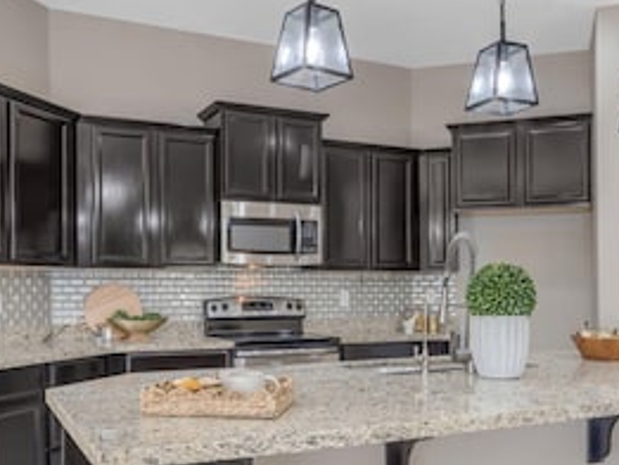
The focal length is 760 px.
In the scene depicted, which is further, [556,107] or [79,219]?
[556,107]

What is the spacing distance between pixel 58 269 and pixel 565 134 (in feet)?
12.0

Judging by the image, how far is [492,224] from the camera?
6130 mm

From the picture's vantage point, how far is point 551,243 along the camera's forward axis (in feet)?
19.7

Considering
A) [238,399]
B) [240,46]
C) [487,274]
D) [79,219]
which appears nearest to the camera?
[238,399]

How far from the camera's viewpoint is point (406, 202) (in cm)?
601

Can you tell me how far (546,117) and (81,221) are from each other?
10.9 ft

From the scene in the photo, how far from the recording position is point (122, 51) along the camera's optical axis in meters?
5.34

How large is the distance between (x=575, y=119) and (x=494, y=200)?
79 cm

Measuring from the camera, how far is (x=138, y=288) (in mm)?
5222

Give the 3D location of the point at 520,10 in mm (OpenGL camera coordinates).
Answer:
(1409, 1462, -5191)

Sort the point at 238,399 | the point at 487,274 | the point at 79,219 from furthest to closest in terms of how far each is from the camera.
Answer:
the point at 79,219, the point at 487,274, the point at 238,399

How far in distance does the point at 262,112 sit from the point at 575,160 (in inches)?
88.4

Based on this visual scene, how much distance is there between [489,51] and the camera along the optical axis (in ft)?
9.86

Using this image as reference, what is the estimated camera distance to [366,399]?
199 centimetres

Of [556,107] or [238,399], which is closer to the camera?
[238,399]

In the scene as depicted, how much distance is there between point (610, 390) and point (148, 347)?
307 cm

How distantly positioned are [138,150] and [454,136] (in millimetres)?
2403

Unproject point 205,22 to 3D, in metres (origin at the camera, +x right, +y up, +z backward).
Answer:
(-0.73, 1.45, -5.43)

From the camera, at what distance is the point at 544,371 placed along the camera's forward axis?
2.63m

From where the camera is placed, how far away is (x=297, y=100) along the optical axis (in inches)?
233

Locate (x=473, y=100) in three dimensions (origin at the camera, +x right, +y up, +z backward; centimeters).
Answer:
(65, 51, -305)

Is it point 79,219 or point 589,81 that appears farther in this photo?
point 589,81
